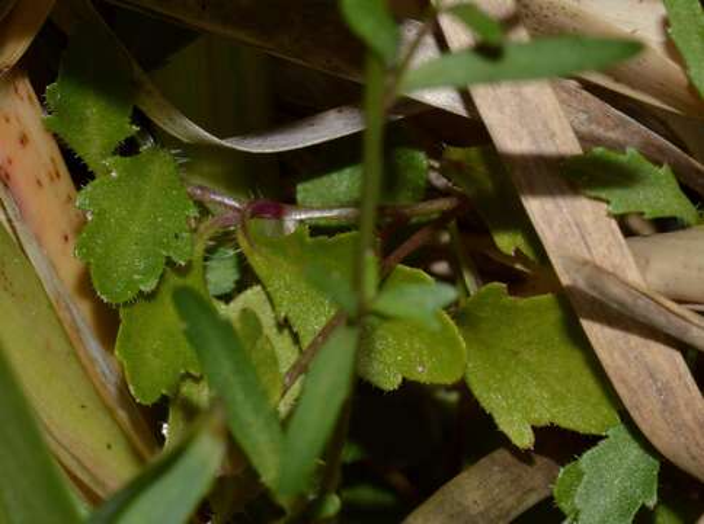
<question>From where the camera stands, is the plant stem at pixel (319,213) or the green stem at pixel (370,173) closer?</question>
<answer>The nearer one is the green stem.</answer>
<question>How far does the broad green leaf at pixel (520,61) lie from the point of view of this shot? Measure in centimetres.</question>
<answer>11.9 cm, roughly.</answer>
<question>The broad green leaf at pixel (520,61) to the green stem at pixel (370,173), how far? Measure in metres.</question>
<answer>roughly 0.013 m</answer>
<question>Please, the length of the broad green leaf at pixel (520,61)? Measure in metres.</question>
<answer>Somewhere around 0.016 m.</answer>
